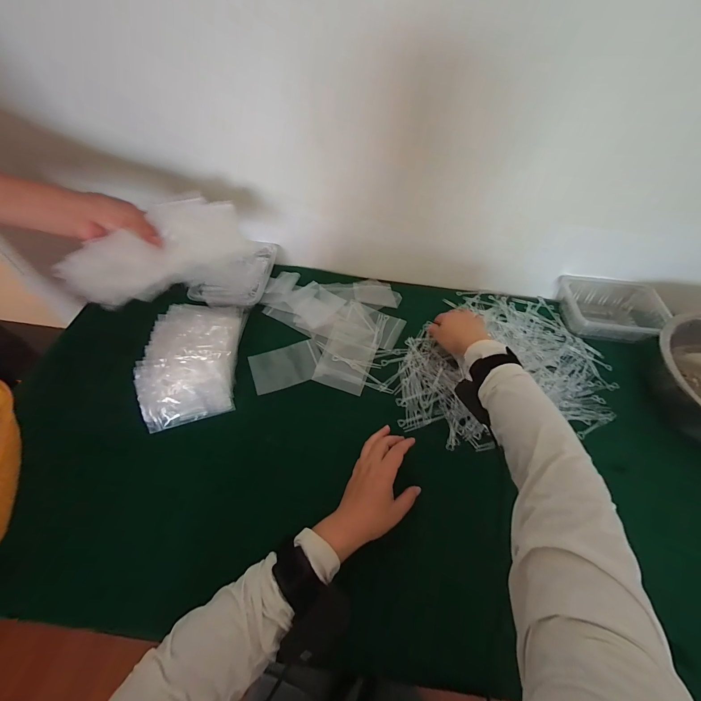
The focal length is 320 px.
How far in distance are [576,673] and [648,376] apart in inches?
20.68

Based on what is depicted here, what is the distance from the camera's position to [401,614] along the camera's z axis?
42.9cm

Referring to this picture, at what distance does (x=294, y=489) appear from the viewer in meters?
0.489

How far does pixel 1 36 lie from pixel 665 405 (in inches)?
47.32

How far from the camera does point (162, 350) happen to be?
0.475 meters

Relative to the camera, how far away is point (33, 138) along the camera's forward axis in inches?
23.18

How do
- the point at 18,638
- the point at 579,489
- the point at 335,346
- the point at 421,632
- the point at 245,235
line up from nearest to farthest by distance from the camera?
the point at 579,489
the point at 421,632
the point at 335,346
the point at 245,235
the point at 18,638

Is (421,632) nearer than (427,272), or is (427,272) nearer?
(421,632)

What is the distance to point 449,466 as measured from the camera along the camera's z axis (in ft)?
1.566

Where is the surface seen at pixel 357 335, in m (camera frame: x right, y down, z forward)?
(0.013, -0.027, 0.585)

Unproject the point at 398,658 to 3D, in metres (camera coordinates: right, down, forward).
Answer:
(0.061, 0.394, 0.406)

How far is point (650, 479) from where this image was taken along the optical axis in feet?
1.663

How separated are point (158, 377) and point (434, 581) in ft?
1.576

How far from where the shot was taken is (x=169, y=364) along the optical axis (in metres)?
0.465

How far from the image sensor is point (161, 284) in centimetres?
41.2

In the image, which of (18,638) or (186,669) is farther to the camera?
(18,638)

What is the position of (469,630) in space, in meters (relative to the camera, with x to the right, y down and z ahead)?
(0.143, 0.338, 0.383)

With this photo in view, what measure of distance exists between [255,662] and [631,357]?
708mm

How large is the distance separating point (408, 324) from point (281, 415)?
0.287 meters

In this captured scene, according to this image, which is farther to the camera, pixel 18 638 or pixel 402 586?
pixel 18 638

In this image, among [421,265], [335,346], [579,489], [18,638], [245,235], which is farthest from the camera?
[18,638]

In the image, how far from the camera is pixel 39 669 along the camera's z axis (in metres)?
0.906

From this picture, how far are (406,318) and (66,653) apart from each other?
1392 mm
